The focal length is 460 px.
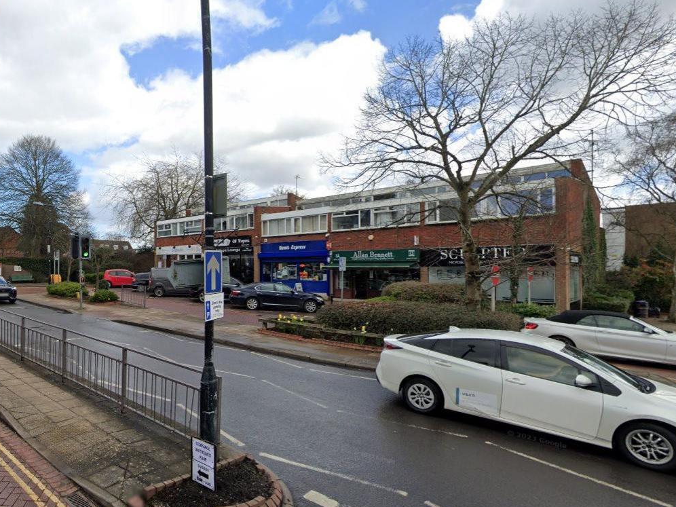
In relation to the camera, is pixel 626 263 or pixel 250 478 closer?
pixel 250 478

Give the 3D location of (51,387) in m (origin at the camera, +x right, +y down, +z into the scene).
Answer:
(-4.74, 2.21, 7.08)

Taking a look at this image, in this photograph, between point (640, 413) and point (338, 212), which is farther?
point (338, 212)

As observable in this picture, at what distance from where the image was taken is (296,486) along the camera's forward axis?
4.68 meters

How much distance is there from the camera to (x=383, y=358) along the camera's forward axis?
7.69 meters

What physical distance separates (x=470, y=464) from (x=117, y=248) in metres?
64.9

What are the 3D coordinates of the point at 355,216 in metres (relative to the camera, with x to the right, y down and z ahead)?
(0.95, -2.33, 28.85)

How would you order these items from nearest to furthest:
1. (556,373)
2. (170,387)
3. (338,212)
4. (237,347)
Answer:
(556,373), (170,387), (237,347), (338,212)

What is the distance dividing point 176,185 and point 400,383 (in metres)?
45.4

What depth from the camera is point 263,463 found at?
5.14 meters

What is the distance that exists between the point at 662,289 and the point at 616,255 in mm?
5907

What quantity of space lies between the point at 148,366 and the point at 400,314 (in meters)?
6.71

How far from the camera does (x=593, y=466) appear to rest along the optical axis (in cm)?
562

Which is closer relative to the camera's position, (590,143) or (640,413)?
(640,413)

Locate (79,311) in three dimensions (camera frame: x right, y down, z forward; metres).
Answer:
(-11.60, 2.63, 19.34)

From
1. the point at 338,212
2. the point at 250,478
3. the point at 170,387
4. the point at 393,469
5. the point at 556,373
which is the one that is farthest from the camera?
the point at 338,212

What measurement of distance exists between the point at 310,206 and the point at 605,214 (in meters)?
22.4

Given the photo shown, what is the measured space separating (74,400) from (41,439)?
1.47 metres

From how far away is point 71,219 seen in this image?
1715 inches

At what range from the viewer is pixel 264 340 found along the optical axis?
13.5m

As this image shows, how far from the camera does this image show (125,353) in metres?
6.03

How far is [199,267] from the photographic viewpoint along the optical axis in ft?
90.1

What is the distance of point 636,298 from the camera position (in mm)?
28571
